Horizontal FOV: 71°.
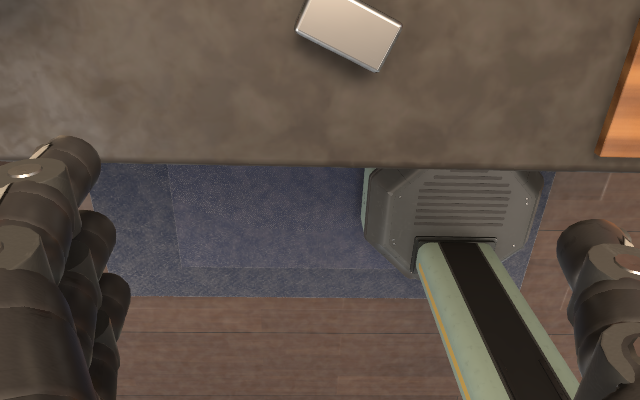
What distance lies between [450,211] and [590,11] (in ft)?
2.980

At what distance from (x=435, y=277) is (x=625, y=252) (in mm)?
1143

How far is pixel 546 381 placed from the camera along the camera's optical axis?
905 millimetres

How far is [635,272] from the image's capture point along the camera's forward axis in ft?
0.347

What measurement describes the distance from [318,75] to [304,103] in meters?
0.033

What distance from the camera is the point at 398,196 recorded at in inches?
51.01

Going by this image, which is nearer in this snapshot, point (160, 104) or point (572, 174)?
point (160, 104)

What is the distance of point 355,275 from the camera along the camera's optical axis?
5.661 feet

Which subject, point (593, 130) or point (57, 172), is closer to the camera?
point (57, 172)

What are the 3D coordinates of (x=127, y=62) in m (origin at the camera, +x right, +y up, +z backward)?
(-0.198, 0.141, -0.461)

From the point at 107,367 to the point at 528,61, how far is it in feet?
1.594

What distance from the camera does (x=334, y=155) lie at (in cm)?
51.4

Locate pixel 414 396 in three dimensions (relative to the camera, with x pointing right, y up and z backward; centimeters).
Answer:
(43.9, -91.2, -208.2)

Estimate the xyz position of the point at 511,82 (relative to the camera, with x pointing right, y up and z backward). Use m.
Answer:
(0.205, 0.126, -0.479)

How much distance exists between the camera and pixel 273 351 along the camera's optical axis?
1926 millimetres

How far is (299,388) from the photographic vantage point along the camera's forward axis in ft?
6.687

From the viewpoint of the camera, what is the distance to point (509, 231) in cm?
136.0

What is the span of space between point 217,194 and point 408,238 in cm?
66.0

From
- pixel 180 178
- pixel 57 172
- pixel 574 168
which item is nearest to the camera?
pixel 57 172

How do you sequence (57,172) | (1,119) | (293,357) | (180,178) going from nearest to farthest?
(57,172) < (1,119) < (180,178) < (293,357)

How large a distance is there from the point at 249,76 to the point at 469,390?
792 millimetres

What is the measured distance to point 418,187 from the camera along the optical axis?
4.211ft
